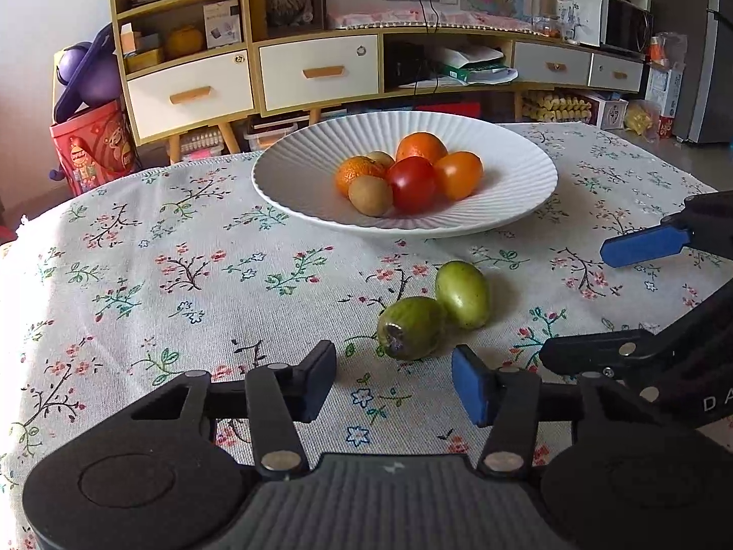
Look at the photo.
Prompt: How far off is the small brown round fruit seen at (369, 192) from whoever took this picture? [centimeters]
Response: Looks like 22.7 cm.

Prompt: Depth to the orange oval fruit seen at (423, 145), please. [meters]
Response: That's 0.265 m.

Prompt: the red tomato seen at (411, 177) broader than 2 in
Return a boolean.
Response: False

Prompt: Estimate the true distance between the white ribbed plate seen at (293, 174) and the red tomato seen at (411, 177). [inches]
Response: It comes to 3.3 in.

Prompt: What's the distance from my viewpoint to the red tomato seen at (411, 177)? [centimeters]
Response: The depth is 23.7 cm.

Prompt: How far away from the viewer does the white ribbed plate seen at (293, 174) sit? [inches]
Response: I'd say 10.0 in.

